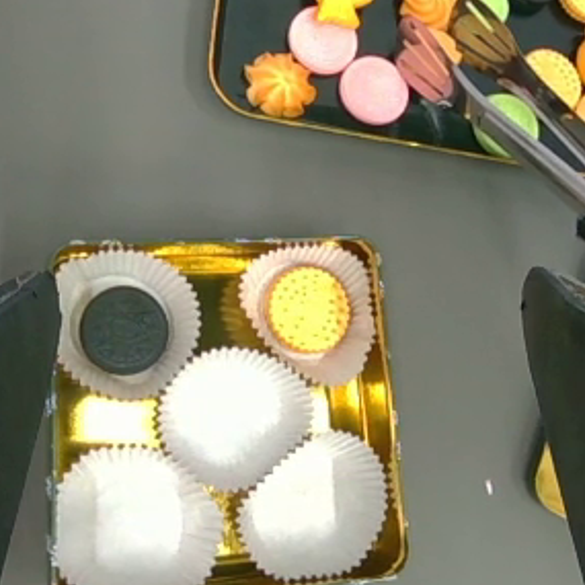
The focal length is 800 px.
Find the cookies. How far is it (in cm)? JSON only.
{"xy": [438, 31], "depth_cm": 51.9}
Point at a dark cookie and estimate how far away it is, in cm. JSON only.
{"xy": [124, 331], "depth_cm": 41.2}
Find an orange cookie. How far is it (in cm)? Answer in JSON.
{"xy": [308, 304], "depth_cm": 44.4}
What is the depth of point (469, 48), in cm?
49.8
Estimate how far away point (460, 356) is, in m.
0.480
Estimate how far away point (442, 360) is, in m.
0.476
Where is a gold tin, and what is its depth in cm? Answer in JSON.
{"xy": [103, 421], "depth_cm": 40.2}
